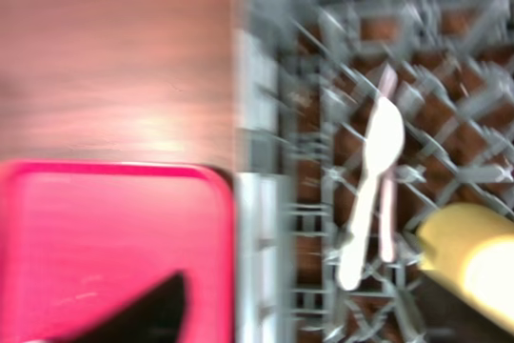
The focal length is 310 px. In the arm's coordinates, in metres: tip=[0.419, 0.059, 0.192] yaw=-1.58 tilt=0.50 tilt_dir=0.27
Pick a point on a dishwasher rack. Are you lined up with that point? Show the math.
Dishwasher rack: pixel (288, 310)
Where the gripper would land: (333, 219)
Error right in the image: about -0.039 m
Error up in the image: about -0.081 m
Image right, in the arm's axes = (cos(yaw), sin(yaw)) = (cos(-1.58), sin(-1.58)) = (-0.009, -1.000)
Image up, in the arm's axes = (-sin(yaw), cos(yaw)) = (1.000, -0.009)
Move = error right * image right + error up * image up = -0.039 * (-0.009, -1.000) + (-0.081) * (1.000, -0.009) = (-0.081, 0.040) m
Target = tip + move = (0.419, 0.059) + (-0.081, 0.040) = (0.338, 0.099) m
Distance to move = sqrt((-0.081)^2 + 0.040^2) = 0.090 m
Lined up (within 0.02 m)? 0.090 >= 0.02, so no
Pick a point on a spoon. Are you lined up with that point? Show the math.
Spoon: pixel (384, 143)
Where the gripper would land: (333, 219)
Error right in the image: about 0.040 m
Error up in the image: about 0.062 m
Image right, in the arm's axes = (cos(yaw), sin(yaw)) = (cos(-1.58), sin(-1.58)) = (-0.009, -1.000)
Image up, in the arm's axes = (-sin(yaw), cos(yaw)) = (1.000, -0.009)
Move = error right * image right + error up * image up = 0.040 * (-0.009, -1.000) + 0.062 * (1.000, -0.009) = (0.062, -0.041) m
Target = tip + move = (0.419, 0.059) + (0.062, -0.041) = (0.481, 0.018) m
Distance to move = sqrt(0.062^2 + (-0.041)^2) = 0.074 m
Lined up (within 0.02 m)? 0.074 >= 0.02, so no
